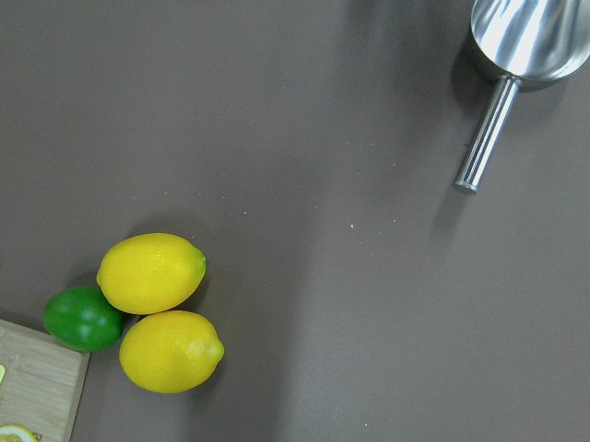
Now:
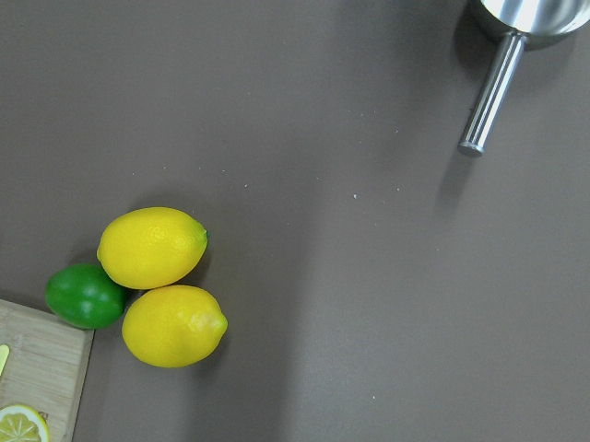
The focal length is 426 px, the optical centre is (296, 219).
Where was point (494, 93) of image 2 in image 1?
[489, 135]
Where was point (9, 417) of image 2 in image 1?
[3, 438]
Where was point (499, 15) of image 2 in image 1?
[494, 58]
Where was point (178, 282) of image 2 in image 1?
[176, 307]
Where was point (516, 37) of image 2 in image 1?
[511, 80]
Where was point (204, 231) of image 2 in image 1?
[203, 258]
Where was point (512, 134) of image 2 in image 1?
[505, 171]
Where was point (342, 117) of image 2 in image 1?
[341, 149]
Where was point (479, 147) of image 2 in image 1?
[474, 186]
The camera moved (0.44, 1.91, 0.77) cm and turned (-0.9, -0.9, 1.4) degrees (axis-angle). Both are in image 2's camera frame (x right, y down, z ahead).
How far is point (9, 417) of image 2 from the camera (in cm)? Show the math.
In image 1: (3, 438)
Lens distortion: small
Without the rotation = (3, 438) rotated by (0.9, 0.9, -1.4) degrees = (20, 434)
Parallax in y = 434 − 417 = 17 px
Pixels from centre = 434 − 219 = 215 px
Depth = (focal length × move down − pixels from centre × move ahead) ÷ parallax = (426 × 1.91 − 215 × 0.77) ÷ 17 = (813.66 − 165.55) ÷ 17 = 648.11 ÷ 17 = 38.1 cm
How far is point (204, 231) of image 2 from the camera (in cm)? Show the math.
In image 1: (203, 258)
Lens distortion: small
Without the rotation = (203, 258) rotated by (0.9, 0.9, -1.4) degrees = (211, 253)
Parallax in y = 253 − 231 = 22 px
Pixels from centre = 253 − 219 = 34 px
Depth = (focal length × move down − pixels from centre × move ahead) ÷ parallax = (426 × 1.91 − 34 × 0.77) ÷ 22 = (813.66 − 26.18) ÷ 22 = 787.48 ÷ 22 = 35.8 cm
